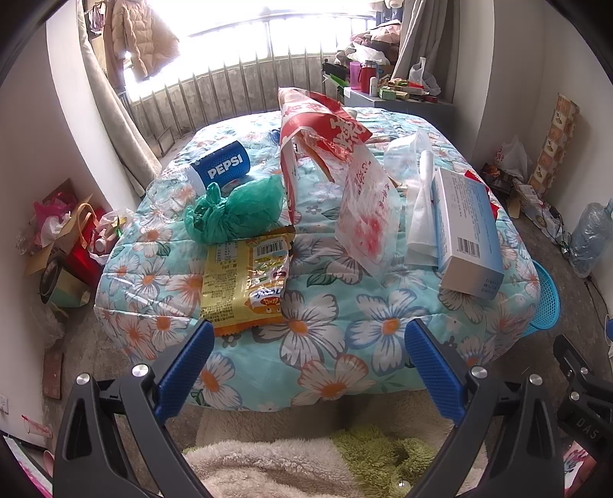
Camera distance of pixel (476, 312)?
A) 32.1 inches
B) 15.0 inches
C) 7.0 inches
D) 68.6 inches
C)
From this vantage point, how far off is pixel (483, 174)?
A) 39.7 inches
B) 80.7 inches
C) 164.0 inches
A)
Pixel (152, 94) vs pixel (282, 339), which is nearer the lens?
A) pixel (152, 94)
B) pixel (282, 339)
B)
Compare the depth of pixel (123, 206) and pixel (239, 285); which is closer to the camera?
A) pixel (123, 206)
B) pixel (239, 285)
B)
